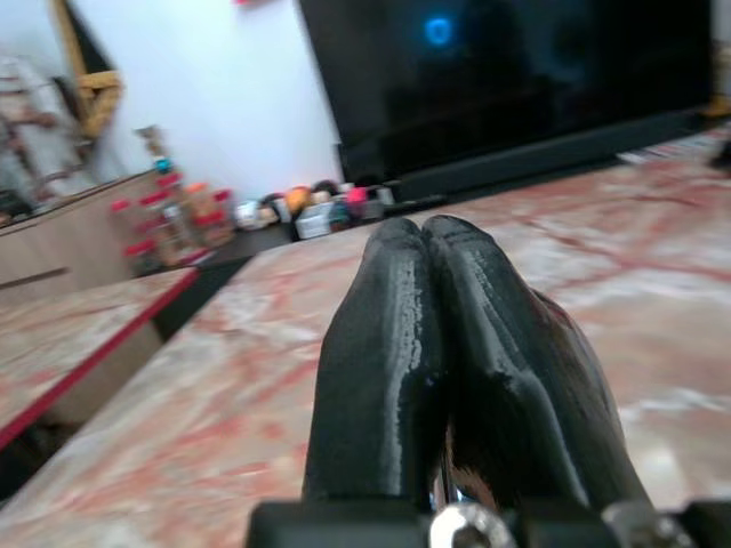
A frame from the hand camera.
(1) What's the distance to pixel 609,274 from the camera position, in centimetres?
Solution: Roughly 46.0 cm from the viewpoint.
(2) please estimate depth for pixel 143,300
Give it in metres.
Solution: About 0.887 m.
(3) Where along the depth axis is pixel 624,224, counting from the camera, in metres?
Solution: About 0.552 m from the camera.
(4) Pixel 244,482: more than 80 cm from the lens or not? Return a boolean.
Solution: false
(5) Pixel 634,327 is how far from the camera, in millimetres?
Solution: Approximately 378 mm.
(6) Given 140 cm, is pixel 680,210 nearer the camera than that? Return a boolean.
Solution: true
